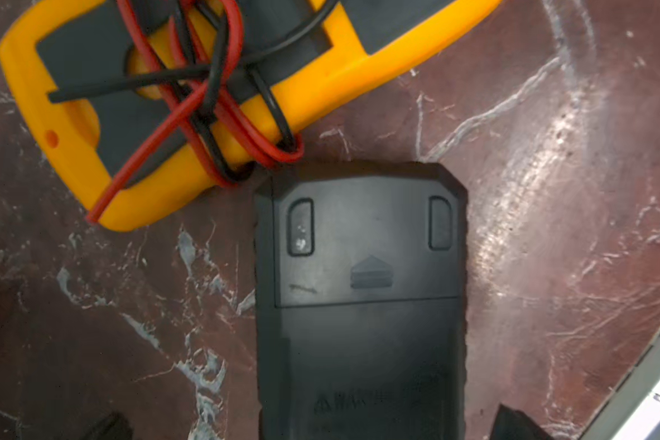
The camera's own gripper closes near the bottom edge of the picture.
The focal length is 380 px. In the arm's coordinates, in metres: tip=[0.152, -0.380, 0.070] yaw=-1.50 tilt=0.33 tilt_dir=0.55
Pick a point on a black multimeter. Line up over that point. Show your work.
Black multimeter: pixel (358, 345)
Spot straight below the gripper: (320, 393)
Offset right in the picture: about 0.011 m
Offset up in the picture: about 0.012 m
Picture right, in the arm's axes = (cos(yaw), sin(yaw)) = (cos(-1.50), sin(-1.50)) = (0.071, -0.997)
Picture up, in the arm's axes = (-sin(yaw), cos(yaw)) = (0.997, 0.071)
Move = offset right * picture right + offset up * picture up = 0.011 * (0.071, -0.997) + 0.012 * (0.997, 0.071) = (0.013, -0.010) m
Target = tip + move = (0.152, -0.380) + (0.013, -0.010) = (0.165, -0.390) m
Distance to move = sqrt(0.013^2 + (-0.010)^2) = 0.016 m
Already lined up (within 0.02 m)? 0.016 < 0.02, so yes
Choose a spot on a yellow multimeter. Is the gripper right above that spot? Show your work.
Yellow multimeter: pixel (285, 8)
Spot straight below the gripper: (320, 393)
Offset right in the picture: about -0.009 m
Offset up in the picture: about 0.099 m
Picture right, in the arm's axes = (cos(yaw), sin(yaw)) = (cos(-1.50), sin(-1.50)) = (0.071, -0.997)
Picture up, in the arm's axes = (-sin(yaw), cos(yaw)) = (0.997, 0.071)
Move = offset right * picture right + offset up * picture up = -0.009 * (0.071, -0.997) + 0.099 * (0.997, 0.071) = (0.098, 0.016) m
Target = tip + move = (0.152, -0.380) + (0.098, 0.016) = (0.250, -0.364) m
Distance to move = sqrt(0.098^2 + 0.016^2) = 0.099 m
Lined up (within 0.02 m)? 0.099 >= 0.02, so no
